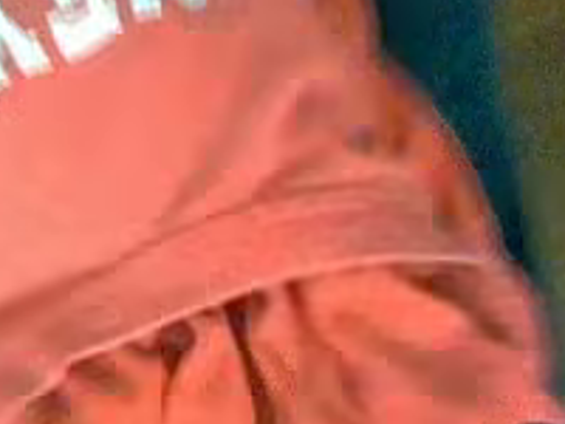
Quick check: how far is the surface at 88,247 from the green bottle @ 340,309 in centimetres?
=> not visible
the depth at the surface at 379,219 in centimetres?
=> 27 cm
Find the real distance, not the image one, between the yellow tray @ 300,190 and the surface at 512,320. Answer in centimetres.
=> not in the image
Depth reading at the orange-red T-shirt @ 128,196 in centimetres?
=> 26 cm
